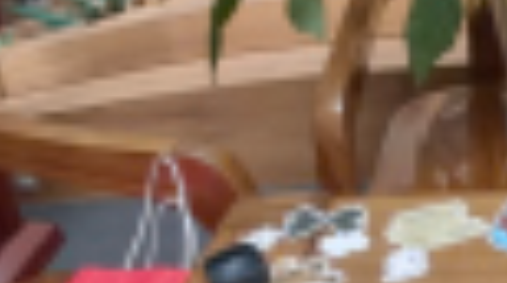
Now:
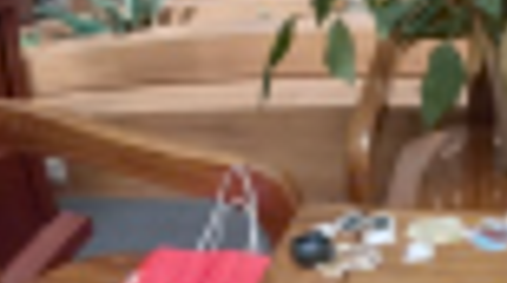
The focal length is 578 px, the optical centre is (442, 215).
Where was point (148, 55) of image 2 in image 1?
[116, 42]
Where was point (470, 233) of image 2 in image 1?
[486, 226]
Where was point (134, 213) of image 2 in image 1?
[108, 216]
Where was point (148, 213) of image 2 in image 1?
[121, 214]
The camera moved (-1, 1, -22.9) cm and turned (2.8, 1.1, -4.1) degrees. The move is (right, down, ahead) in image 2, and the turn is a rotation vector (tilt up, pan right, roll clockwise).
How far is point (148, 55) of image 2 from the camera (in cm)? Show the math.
Same point in image 1: (116, 42)
Lens distortion: too large to triangulate
Estimated depth ≈ 207.3 cm
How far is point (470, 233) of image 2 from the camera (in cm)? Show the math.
Same point in image 1: (486, 226)
Lens distortion: small
Corrected for the turn = (486, 226) rotated by (-2.8, -1.1, 4.1) degrees = (473, 257)
Disparity in y = 257 - 233 = 24 px
Pixels from centre = 257 - 215 = 42 px
Depth = (focal length · move down - pixels from centre · move ahead) / disparity = (578 · 1 - 42 · (-22.9)) / 24 = (578 - (-961.8)) / 24 = 1539.8 / 24 = 64.2 cm
